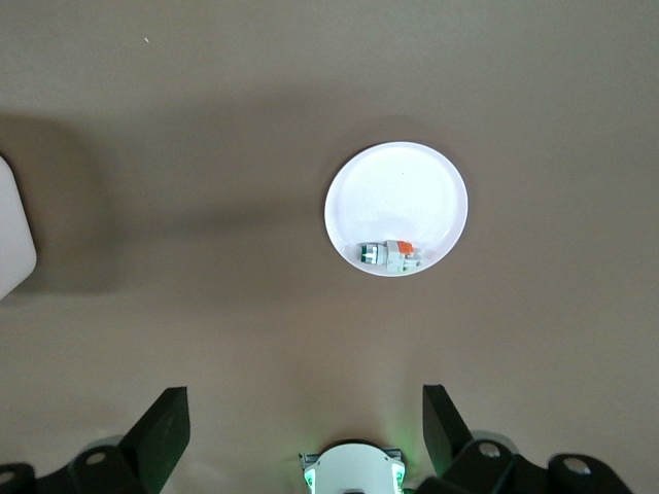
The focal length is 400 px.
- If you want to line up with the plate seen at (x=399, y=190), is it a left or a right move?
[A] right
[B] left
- [A]
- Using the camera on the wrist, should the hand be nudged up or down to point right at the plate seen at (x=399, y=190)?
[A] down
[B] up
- [B]
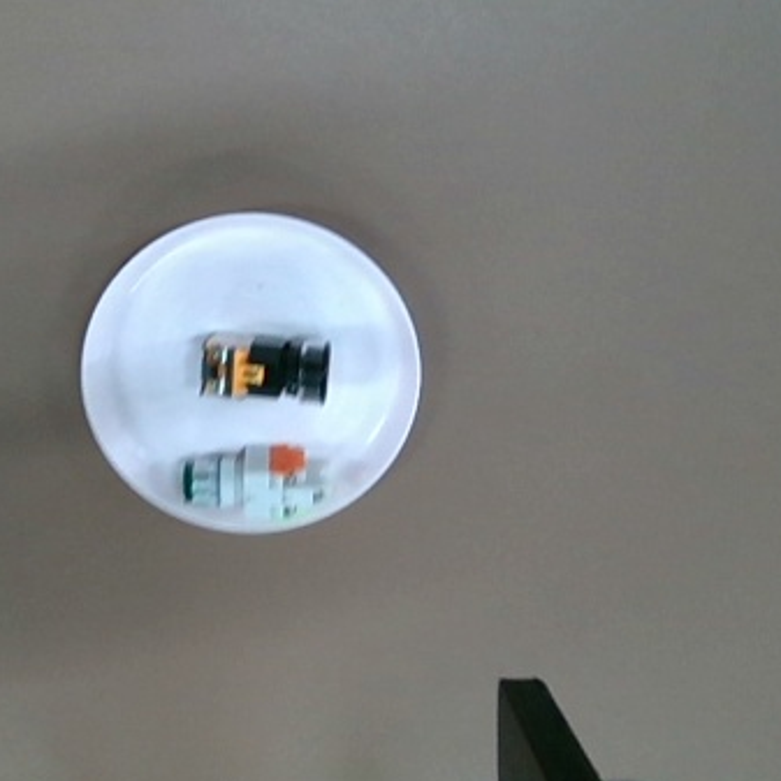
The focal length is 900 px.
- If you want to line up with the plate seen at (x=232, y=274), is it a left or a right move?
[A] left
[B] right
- [A]
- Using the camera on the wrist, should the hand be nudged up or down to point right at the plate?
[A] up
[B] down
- [A]
